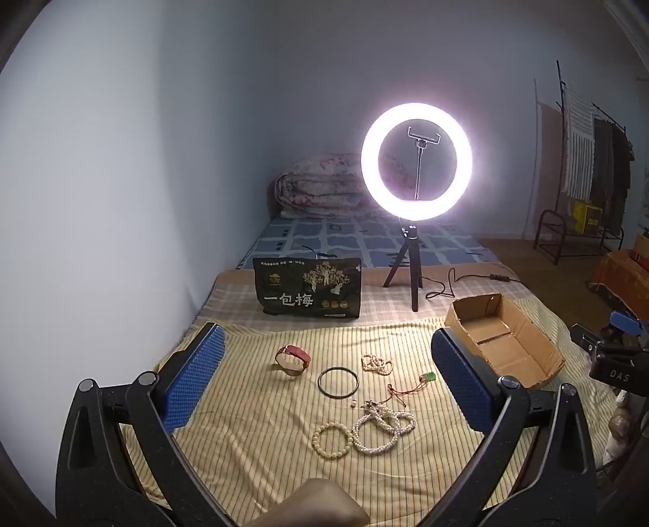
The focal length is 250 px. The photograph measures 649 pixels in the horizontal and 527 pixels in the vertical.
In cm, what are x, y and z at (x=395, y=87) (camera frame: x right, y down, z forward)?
(48.8, -115.6, 139.4)

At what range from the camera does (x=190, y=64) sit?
43.0cm

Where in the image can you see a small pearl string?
(377, 364)

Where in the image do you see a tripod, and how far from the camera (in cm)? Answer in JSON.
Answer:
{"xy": [414, 270], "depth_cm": 57.9}

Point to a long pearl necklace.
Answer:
[385,428]

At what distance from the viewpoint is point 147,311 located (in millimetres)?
385

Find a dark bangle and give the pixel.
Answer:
(338, 380)

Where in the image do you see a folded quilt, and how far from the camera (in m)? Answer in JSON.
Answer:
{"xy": [321, 187], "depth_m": 1.263}

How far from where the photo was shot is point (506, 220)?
1.806 m

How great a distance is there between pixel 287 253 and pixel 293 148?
950 mm

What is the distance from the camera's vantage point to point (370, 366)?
0.427 meters

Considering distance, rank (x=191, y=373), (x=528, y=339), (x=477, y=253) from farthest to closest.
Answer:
1. (x=477, y=253)
2. (x=528, y=339)
3. (x=191, y=373)

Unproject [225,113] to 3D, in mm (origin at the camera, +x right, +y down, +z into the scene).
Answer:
(-333, -473, 691)

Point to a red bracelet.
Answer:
[292,360]

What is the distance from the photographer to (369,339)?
487 millimetres

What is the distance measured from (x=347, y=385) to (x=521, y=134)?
233.9cm

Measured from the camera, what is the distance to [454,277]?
0.697m

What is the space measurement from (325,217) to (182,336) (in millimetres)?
972

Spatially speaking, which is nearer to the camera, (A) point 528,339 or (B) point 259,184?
(A) point 528,339

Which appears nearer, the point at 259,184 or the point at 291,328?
the point at 291,328

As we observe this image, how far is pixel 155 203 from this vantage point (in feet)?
1.368

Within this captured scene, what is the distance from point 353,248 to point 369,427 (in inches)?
27.85

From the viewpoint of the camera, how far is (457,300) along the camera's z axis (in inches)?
19.07
